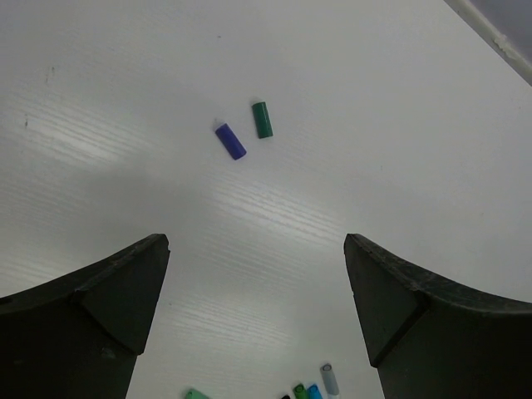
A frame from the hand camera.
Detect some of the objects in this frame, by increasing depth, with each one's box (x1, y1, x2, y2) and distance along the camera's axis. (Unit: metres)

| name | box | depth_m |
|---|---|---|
| blue marker cap | [215, 124, 247, 160] | 0.269 |
| green marker cap | [252, 101, 273, 139] | 0.281 |
| gray marker | [321, 363, 340, 399] | 0.340 |

